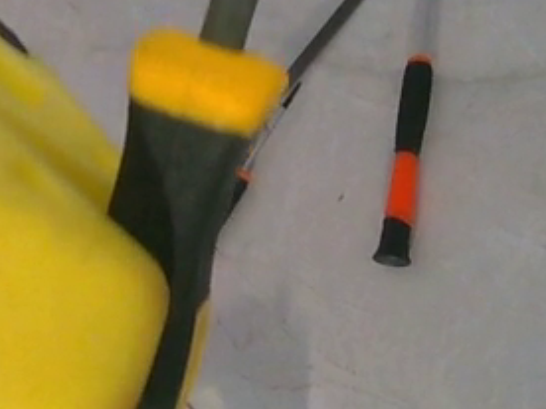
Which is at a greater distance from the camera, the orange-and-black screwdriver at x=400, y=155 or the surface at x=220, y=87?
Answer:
The orange-and-black screwdriver at x=400, y=155
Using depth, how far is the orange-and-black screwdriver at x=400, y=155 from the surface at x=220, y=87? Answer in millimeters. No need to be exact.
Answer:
285 mm
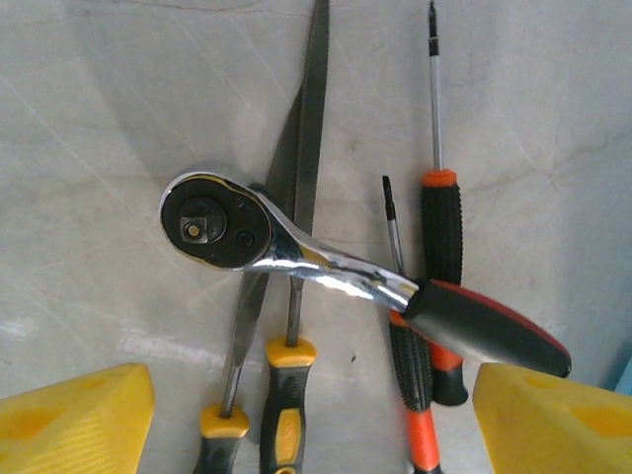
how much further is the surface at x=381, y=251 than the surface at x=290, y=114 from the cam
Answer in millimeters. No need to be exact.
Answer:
24 mm
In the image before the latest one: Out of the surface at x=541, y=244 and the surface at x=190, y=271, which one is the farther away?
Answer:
The surface at x=541, y=244
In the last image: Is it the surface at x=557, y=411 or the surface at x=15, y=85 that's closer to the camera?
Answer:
The surface at x=557, y=411
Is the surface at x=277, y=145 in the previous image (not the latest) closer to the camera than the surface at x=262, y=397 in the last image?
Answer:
No
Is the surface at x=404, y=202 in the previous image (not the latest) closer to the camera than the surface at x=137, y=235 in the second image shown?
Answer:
No
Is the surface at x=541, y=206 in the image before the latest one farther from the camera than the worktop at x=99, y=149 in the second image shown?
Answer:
Yes
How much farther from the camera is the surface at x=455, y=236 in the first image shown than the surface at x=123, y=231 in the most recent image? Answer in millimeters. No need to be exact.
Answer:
216 mm
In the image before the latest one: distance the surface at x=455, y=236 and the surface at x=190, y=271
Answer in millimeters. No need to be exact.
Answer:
273 mm
